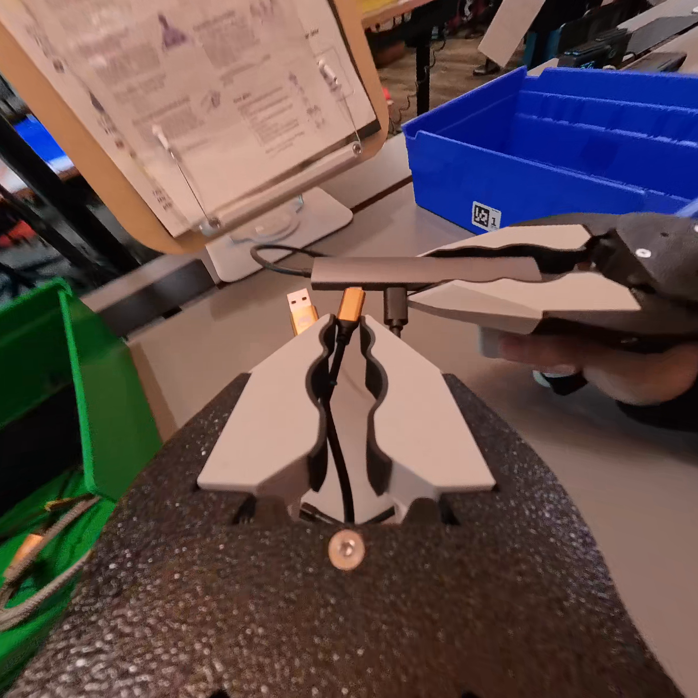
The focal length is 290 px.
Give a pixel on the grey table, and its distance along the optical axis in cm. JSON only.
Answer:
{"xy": [625, 502], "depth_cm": 18.8}

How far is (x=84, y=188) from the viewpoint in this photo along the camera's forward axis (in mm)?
1250

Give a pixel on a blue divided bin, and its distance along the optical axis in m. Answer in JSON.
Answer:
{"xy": [566, 151], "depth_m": 0.402}

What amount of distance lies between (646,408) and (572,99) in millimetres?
416

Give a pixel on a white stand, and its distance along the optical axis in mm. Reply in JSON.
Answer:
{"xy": [320, 218], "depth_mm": 469}

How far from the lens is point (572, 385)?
216 millimetres

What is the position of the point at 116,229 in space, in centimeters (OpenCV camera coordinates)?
(-188.1, -96.8, 237.2)

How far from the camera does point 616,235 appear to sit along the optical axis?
0.156 meters

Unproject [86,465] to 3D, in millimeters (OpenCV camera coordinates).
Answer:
(-150, 66, 167)

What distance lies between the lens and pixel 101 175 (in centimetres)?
27.7

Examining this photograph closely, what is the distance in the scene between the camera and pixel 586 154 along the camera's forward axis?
38.6 cm

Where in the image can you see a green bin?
(56, 377)

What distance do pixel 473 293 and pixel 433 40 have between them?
5.822m

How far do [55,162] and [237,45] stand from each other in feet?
4.730

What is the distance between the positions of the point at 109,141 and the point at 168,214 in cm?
7.2

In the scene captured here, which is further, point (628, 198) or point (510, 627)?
point (628, 198)

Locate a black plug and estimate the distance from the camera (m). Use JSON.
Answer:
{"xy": [394, 308], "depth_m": 0.151}

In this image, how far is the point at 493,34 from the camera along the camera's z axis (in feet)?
8.027

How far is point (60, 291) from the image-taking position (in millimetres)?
317

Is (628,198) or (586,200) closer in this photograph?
(628,198)

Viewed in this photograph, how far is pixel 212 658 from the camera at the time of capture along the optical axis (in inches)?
1.54

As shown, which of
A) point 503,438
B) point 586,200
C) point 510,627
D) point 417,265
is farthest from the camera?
point 586,200
